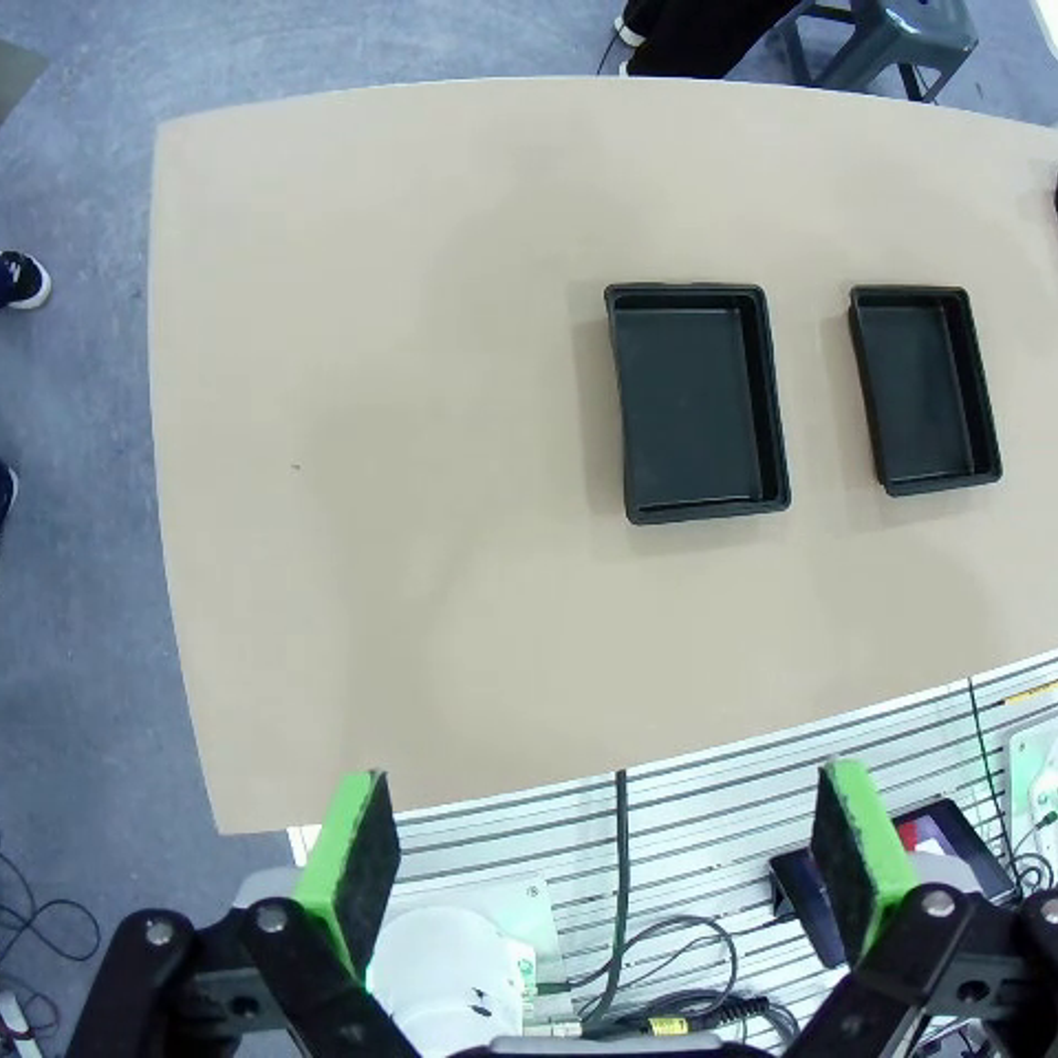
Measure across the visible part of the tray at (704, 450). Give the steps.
Physical size ~ 12.6 cm
Edges: (622, 405), (773, 390)
Size in the image = sqrt((773 - 622)**2 + (405 - 390)**2) = 152 px
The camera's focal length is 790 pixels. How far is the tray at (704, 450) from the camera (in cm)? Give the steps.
Distance from the camera = focal length * physical size / size in the image = 790 * 12.6 / 152 = 65.5 cm
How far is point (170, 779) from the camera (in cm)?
131.3
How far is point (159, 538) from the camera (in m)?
1.32
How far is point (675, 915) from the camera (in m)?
0.78
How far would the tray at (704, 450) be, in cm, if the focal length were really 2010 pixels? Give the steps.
Distance from the camera = focal length * physical size / size in the image = 2010 * 12.6 / 152 = 166.6 cm
